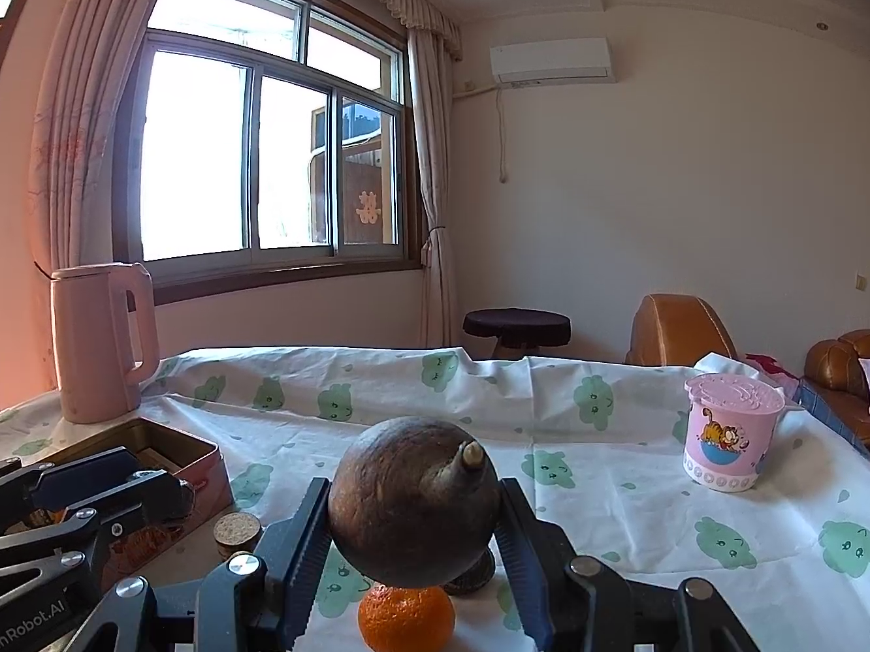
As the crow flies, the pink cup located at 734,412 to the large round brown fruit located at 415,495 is 305 mm.
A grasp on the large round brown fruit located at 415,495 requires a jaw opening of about 43 mm.
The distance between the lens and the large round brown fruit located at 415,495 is 91 mm.
